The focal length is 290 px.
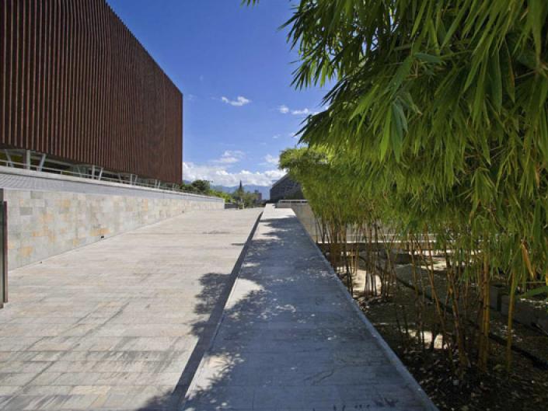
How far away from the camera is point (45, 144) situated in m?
8.97

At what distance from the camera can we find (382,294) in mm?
4900

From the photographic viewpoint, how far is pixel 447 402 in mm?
2036

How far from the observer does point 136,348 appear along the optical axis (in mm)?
2519

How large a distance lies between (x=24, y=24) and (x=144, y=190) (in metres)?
5.34

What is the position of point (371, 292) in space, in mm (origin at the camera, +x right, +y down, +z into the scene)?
(1761, 1572, 5239)

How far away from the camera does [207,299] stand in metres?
3.68

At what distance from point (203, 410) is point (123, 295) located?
8.61 feet

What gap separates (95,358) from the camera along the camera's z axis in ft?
7.74

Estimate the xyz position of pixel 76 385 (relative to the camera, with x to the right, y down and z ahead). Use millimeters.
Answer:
(-1331, 1219, 2035)

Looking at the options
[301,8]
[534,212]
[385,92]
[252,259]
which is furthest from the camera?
[252,259]

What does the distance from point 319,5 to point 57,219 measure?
21.2 feet

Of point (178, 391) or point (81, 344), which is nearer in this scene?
point (178, 391)

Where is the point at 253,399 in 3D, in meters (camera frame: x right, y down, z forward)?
(-0.12, 1.09, 1.66)

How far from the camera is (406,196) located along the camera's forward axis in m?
2.06

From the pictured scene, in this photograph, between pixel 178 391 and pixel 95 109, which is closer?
pixel 178 391

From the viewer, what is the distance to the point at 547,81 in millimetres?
655

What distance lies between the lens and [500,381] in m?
2.26

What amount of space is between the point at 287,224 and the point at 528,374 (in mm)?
6839

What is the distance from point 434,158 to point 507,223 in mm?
440

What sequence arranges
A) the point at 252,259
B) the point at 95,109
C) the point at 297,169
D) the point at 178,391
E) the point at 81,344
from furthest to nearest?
the point at 95,109 > the point at 297,169 > the point at 252,259 > the point at 81,344 > the point at 178,391

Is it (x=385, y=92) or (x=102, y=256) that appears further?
(x=102, y=256)

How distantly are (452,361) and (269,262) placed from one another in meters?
2.93
